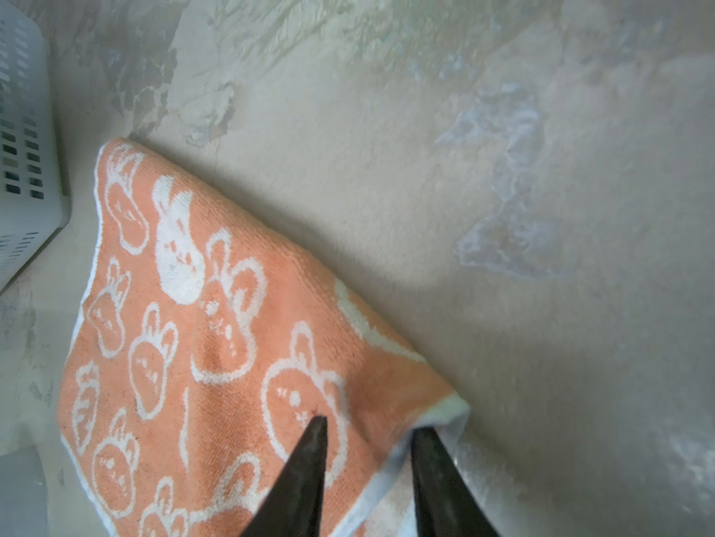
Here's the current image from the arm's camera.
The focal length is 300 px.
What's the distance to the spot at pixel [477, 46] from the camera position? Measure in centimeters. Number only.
10
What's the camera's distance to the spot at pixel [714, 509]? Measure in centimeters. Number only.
7
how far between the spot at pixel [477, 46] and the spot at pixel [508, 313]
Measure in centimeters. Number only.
8
